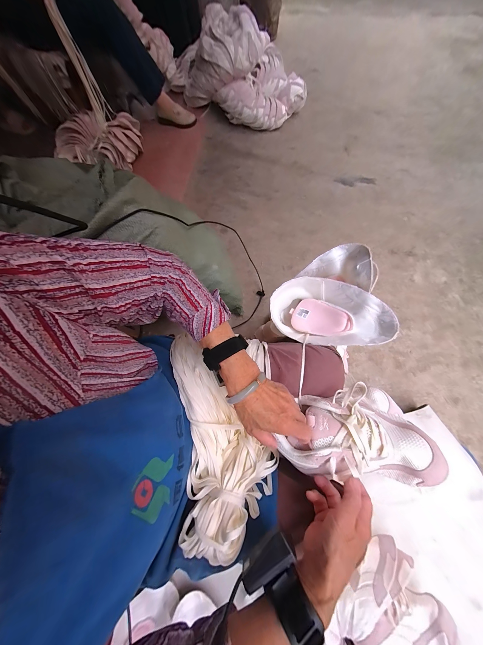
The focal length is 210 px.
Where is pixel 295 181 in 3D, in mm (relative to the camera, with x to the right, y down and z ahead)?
(281, -727, 1095)

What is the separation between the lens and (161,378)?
31.5 cm

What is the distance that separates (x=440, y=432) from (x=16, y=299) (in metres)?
1.006

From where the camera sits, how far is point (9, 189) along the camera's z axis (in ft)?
1.654

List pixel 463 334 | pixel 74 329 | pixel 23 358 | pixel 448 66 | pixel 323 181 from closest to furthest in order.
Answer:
pixel 23 358
pixel 74 329
pixel 463 334
pixel 323 181
pixel 448 66

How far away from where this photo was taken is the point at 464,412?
0.754m

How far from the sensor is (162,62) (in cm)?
125.9

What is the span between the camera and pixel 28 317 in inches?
6.11

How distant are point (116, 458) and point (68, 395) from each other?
0.265 feet

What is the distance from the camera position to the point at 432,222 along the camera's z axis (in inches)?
40.78

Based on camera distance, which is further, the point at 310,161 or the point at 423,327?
the point at 310,161

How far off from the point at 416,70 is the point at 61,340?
232.8 centimetres

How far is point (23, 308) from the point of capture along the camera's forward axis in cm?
15.2

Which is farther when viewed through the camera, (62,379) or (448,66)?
(448,66)

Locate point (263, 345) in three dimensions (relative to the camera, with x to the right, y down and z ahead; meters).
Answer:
(0.045, 0.045, 0.423)

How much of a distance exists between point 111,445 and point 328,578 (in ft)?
0.898

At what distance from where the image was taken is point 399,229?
1.006m

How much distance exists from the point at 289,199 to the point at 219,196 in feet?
1.177

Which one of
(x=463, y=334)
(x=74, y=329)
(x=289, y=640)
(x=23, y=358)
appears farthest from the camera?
(x=463, y=334)

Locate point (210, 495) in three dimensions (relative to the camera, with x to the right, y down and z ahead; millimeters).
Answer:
(-46, 259, 317)

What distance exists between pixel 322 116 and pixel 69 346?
1.758 m

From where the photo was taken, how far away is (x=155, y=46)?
3.766 ft
